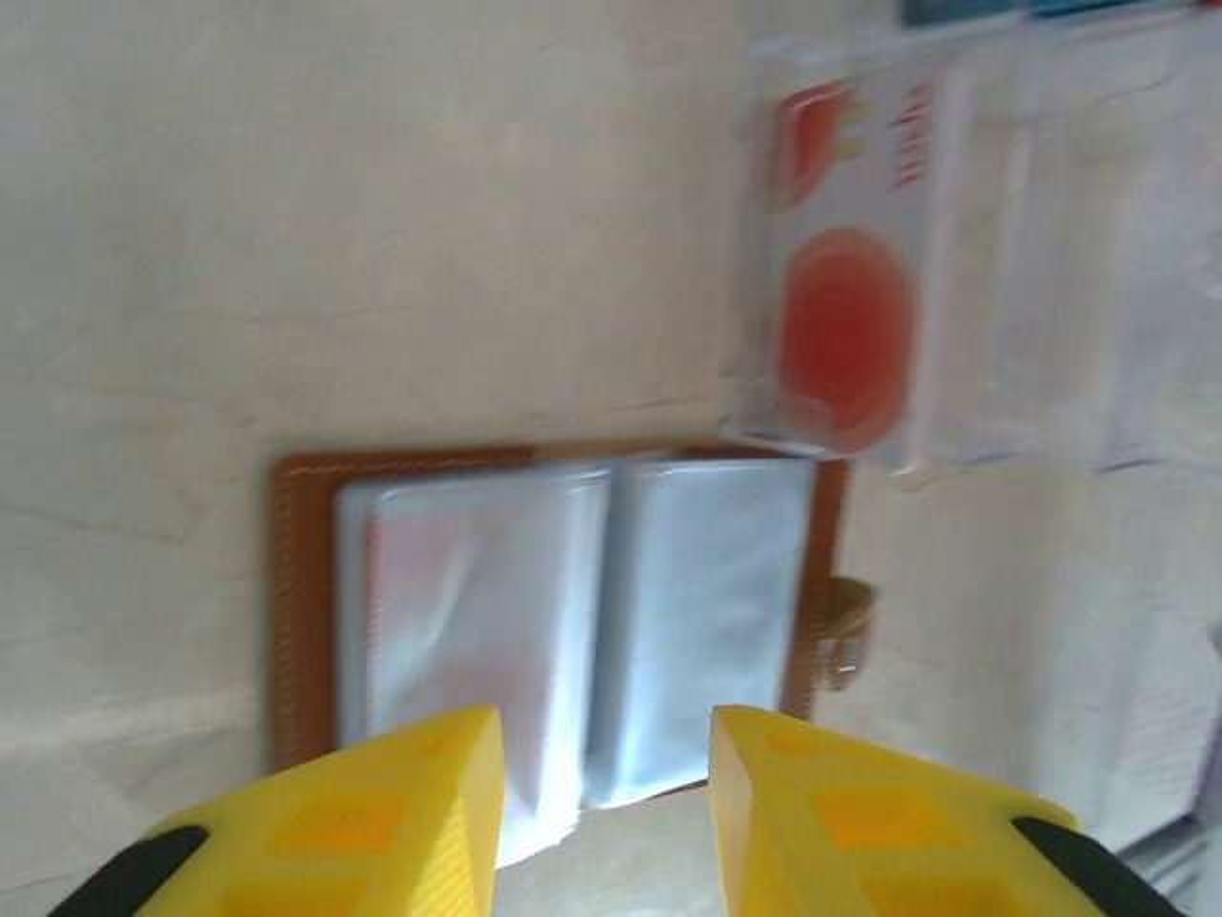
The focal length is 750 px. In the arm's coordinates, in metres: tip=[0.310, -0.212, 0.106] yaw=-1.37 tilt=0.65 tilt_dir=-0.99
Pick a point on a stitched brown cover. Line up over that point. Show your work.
Stitched brown cover: pixel (308, 478)
Where the gripper would land: (387, 565)
Gap right in the image ≈ -0.012 m
Gap up in the image ≈ 0.019 m
Image right, in the arm's axes = (cos(yaw), sin(yaw)) = (cos(-1.37), sin(-1.37)) = (0.199, -0.980)
Image up, in the arm's axes = (-sin(yaw), cos(yaw)) = (0.980, 0.199)
Move = gap right × image right + gap up × image up = -0.012 × (0.199, -0.980) + 0.019 × (0.980, 0.199) = (0.016, 0.016) m
Goal = tip + move = (0.310, -0.212) + (0.016, 0.016) = (0.326, -0.196) m
Length of the move = √(0.016² + 0.016²) = 0.023 m
Already lined up (within 0.02 m)? 0.023 ≥ 0.02, so no
